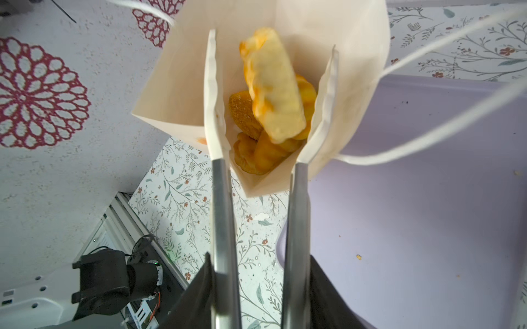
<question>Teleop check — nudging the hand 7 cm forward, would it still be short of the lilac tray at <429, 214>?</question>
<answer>yes</answer>
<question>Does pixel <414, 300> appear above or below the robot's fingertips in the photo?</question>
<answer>below</answer>
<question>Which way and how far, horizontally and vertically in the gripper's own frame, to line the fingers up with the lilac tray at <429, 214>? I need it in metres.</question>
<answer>0.238 to the right, then 0.093 down</answer>
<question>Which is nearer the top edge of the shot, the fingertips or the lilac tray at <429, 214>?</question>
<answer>the lilac tray at <429, 214></answer>
